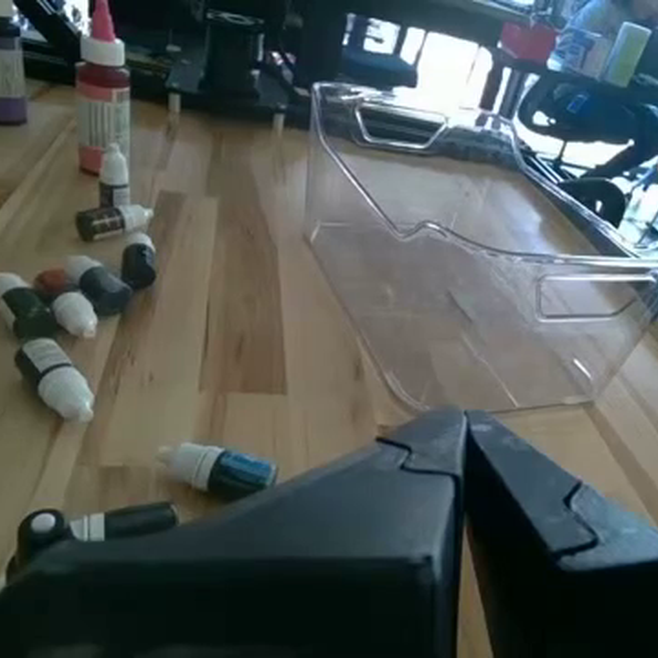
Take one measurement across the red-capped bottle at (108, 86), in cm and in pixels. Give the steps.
Physical size ≈ 3.5 cm
Endpoints: (77, 86), (128, 86)
Size in the image = 128 − 77 = 51 px
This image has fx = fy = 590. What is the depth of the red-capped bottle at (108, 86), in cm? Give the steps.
Distance = focal length × physical size / size in the image = 590 × 3.5 / 51 = 40.5 cm
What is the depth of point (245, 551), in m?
0.05
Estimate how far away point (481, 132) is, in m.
0.76
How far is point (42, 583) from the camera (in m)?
0.04
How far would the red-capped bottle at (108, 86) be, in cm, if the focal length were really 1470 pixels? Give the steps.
Distance = focal length × physical size / size in the image = 1470 × 3.5 / 51 = 100.9 cm
